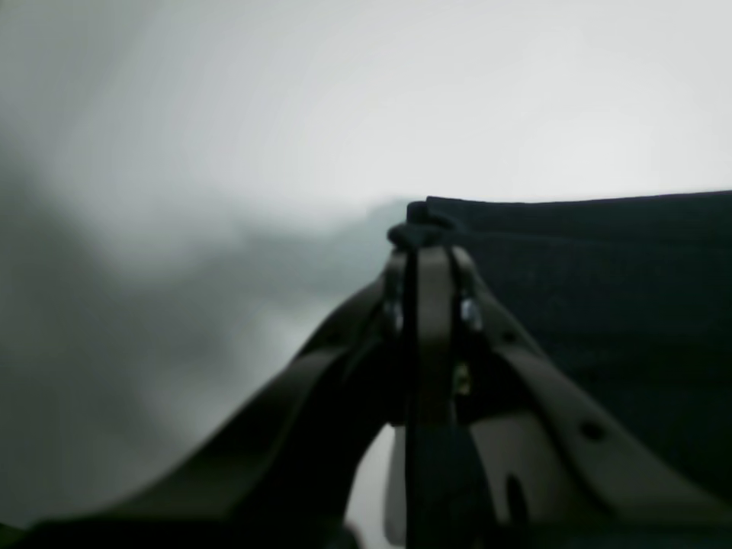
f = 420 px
**Quick one: depth of the point at column 448, row 373? Reply in plain English.**
Estimated at 3.8 inches.

**in the picture how much farther away the point at column 641, row 42 is than the point at column 445, row 311
Reply in plain English.**
I'd say 3.5 inches.

**How far is the point at column 641, row 42 to the point at column 217, row 355? Reply in plain English.**
Around 10.8 inches.

**Can you tell how far the point at column 81, row 344 is from the camera? Reply in plain English.**
The point at column 81, row 344 sits about 10.4 inches away.

**Which of the two, the point at column 217, row 355 or the point at column 682, row 66, is further from the camera? Reply in plain English.**
The point at column 217, row 355 is further.

